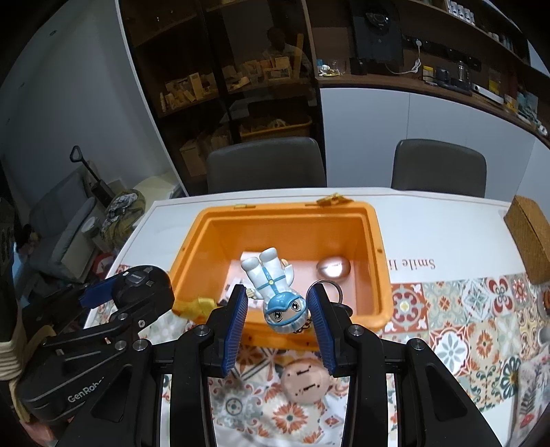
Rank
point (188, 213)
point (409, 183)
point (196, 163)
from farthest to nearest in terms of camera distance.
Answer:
point (196, 163) → point (188, 213) → point (409, 183)

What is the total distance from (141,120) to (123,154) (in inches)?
15.77

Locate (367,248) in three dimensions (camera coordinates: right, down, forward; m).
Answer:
(0.120, 0.016, 0.266)

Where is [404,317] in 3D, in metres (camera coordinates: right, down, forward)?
(0.222, 0.142, 0.308)

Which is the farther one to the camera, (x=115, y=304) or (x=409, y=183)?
(x=409, y=183)

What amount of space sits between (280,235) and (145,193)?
4.683ft

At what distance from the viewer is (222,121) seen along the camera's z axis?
1.32 metres

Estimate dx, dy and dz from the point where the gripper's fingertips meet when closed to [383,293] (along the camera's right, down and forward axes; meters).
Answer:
(0.114, 0.026, 0.078)

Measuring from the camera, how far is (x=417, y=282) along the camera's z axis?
1.128 feet

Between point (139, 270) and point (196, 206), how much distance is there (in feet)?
1.72

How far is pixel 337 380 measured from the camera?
0.869 feet

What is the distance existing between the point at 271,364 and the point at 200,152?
1164mm

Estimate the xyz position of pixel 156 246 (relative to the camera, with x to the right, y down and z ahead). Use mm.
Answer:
(-354, 26, 544)

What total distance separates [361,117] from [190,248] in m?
0.82

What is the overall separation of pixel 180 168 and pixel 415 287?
1.27m

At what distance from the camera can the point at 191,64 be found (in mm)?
797

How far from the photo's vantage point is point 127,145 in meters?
1.29

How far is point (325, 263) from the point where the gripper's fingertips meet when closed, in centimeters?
25.6

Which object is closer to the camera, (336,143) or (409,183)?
(409,183)

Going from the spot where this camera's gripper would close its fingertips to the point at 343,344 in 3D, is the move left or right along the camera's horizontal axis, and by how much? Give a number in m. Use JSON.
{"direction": "right", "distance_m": 0.024}

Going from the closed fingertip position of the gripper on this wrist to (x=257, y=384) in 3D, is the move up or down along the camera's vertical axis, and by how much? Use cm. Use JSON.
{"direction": "down", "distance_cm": 20.0}

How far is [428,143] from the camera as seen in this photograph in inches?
17.76

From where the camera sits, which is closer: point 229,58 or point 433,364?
point 433,364

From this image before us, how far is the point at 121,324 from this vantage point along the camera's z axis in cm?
8.7

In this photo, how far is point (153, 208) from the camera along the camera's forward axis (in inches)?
27.15

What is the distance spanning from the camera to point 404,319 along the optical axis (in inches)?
11.98

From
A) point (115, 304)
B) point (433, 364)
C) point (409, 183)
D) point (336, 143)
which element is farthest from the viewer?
point (336, 143)
